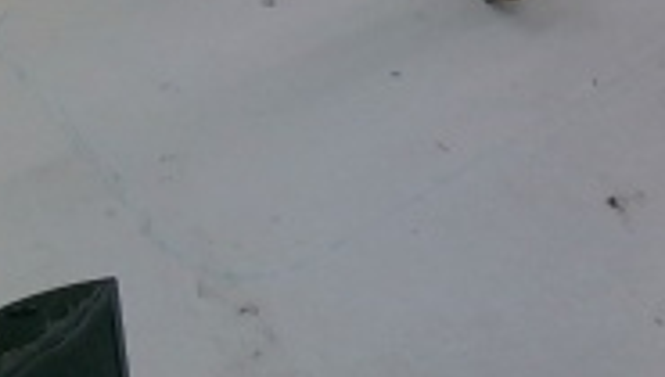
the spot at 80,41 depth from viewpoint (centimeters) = 29.8
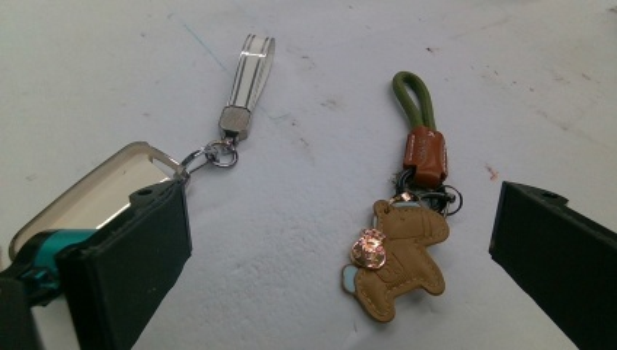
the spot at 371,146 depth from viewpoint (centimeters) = 18.9
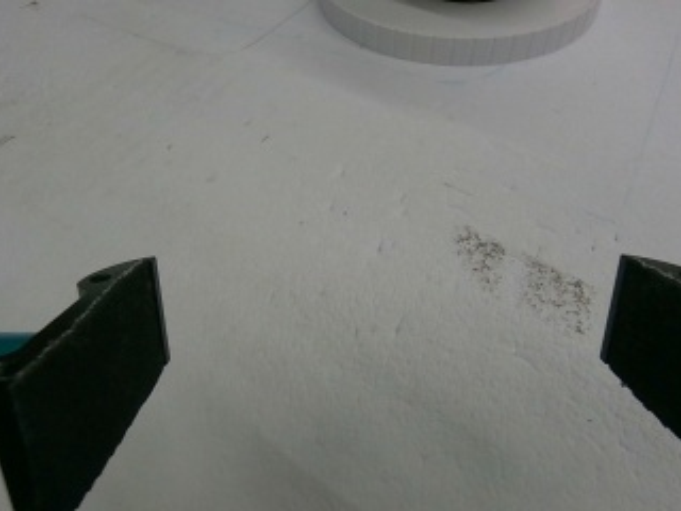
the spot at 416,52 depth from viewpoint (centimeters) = 23.9
